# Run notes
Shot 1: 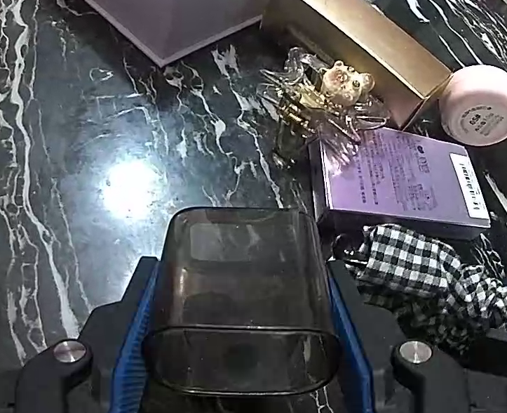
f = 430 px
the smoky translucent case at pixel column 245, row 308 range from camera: 9 centimetres
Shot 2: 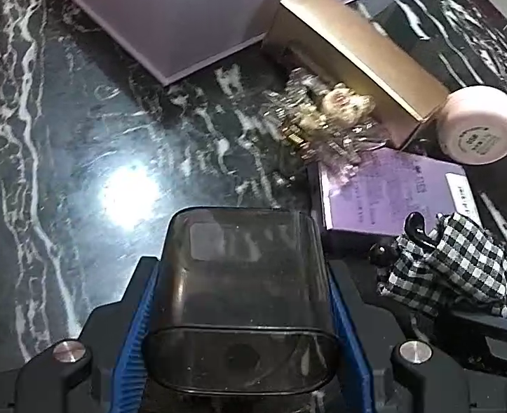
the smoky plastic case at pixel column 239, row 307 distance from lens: 9 centimetres
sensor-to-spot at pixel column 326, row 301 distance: 10 centimetres
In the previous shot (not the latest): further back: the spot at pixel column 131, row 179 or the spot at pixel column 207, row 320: the spot at pixel column 131, row 179
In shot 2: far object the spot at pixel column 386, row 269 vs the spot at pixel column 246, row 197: the spot at pixel column 246, row 197
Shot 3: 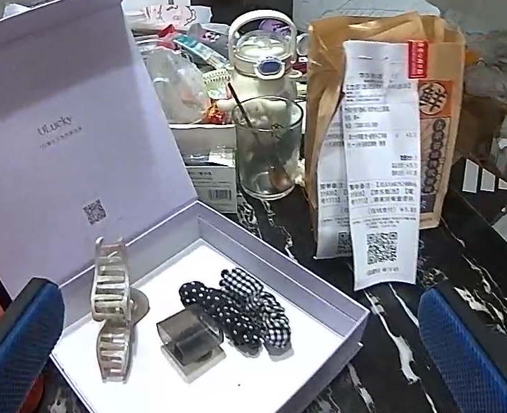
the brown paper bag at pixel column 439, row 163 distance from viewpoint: 44 centimetres
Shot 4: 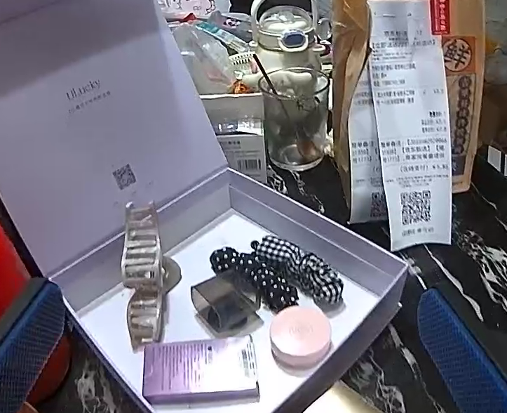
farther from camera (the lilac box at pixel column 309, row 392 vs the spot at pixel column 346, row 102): the spot at pixel column 346, row 102
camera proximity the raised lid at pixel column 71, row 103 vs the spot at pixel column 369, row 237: the raised lid at pixel column 71, row 103
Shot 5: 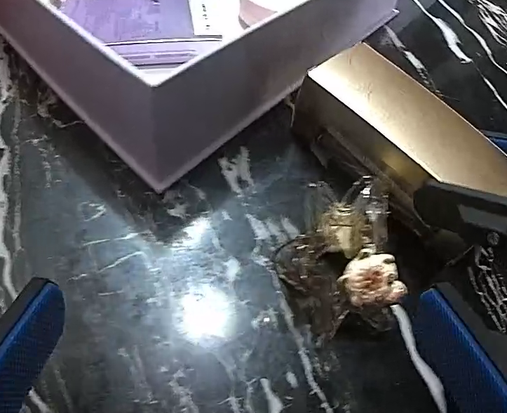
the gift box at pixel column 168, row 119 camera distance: 15 centimetres
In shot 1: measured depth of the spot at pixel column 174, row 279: 10 centimetres
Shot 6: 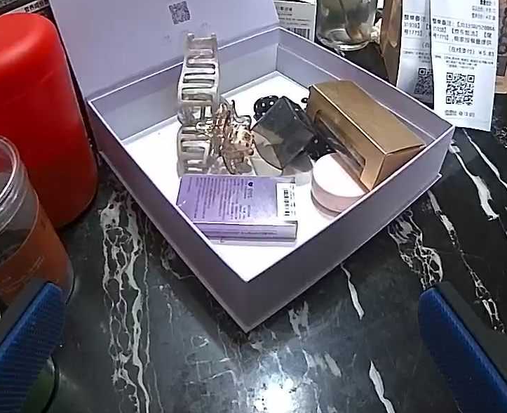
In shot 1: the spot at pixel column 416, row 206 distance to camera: 18 centimetres
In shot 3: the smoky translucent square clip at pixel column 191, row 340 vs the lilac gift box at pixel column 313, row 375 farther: the smoky translucent square clip
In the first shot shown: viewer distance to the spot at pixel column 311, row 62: 18 centimetres
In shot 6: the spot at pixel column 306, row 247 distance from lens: 25 centimetres
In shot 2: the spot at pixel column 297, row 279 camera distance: 10 centimetres
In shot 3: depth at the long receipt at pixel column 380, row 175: 42 centimetres
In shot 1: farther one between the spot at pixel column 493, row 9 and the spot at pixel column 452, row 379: the spot at pixel column 493, row 9
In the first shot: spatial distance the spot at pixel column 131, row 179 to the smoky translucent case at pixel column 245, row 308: 9 centimetres
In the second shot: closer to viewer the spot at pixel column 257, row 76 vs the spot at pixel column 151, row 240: the spot at pixel column 151, row 240
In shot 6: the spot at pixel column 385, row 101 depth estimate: 37 centimetres
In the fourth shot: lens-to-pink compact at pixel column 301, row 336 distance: 33 centimetres
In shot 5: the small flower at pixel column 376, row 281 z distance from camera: 14 centimetres
